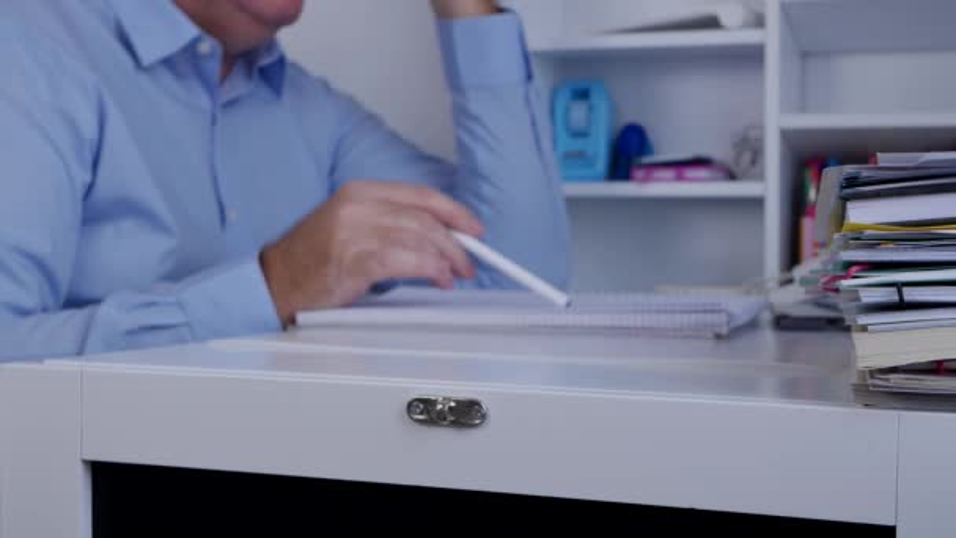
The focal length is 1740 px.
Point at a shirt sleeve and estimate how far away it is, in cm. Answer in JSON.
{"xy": [483, 148], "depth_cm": 157.8}
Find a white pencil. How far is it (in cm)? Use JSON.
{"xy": [511, 269], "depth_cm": 116.2}
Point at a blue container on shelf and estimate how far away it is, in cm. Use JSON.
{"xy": [582, 129], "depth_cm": 196.5}
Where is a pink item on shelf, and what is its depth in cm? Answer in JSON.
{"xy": [680, 172], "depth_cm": 192.3}
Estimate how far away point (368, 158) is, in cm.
167.6
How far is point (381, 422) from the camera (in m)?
0.887
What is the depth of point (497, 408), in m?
0.871
